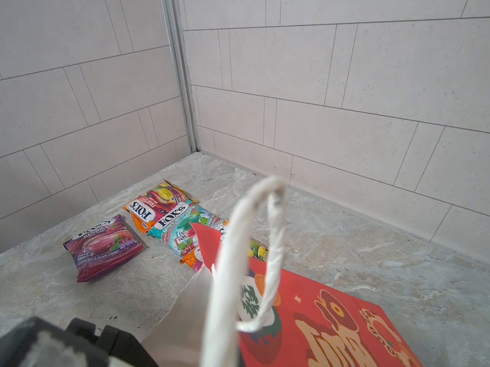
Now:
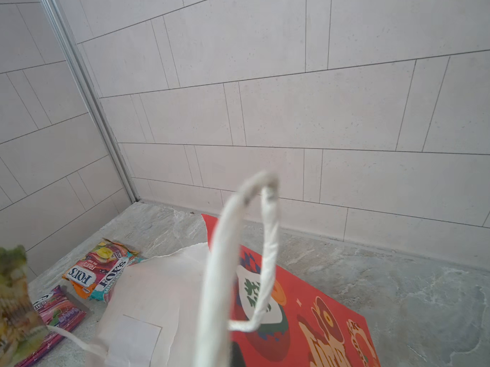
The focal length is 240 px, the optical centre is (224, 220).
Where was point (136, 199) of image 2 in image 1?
[197, 149]
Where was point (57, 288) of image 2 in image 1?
[118, 217]
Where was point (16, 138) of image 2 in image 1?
[100, 60]
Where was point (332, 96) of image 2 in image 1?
[489, 55]
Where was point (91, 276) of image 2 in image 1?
[151, 213]
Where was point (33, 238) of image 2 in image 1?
[101, 165]
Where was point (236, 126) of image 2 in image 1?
[334, 82]
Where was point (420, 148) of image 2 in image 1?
out of view
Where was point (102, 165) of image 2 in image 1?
[172, 106]
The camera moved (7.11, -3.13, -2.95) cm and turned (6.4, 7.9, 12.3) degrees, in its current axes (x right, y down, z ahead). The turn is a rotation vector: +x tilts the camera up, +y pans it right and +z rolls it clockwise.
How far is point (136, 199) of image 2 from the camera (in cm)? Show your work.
In image 1: (197, 149)
Lens distortion: small
Corrected for the turn = (197, 149) rotated by (-6.4, -7.9, -12.3) degrees = (152, 186)
Shift in x = 152 - 136 = 16 px
Pixels from centre = 152 - 224 = -72 px
Depth = (focal length * move right - pixels from centre * move ahead) / shift = (240 * 7.11 - (-72) * (-2.95)) / 16 = (1706.4 - 212.4) / 16 = 1494 / 16 = 93.4 cm
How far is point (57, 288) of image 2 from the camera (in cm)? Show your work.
In image 1: (118, 217)
Lens distortion: small, but non-square pixels can throw off triangulation
Estimated depth: about 57.4 cm
